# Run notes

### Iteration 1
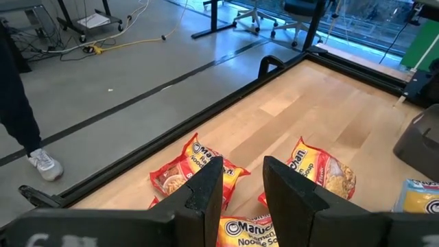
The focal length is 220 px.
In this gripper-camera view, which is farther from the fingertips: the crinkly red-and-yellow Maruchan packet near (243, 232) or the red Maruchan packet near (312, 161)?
The red Maruchan packet.


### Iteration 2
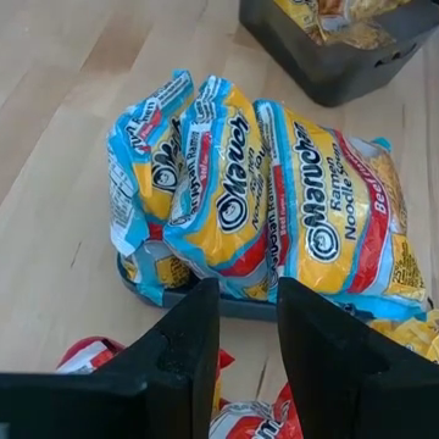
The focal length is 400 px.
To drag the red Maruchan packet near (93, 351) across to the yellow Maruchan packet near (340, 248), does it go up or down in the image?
Up.

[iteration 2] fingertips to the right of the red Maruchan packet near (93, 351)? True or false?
True.

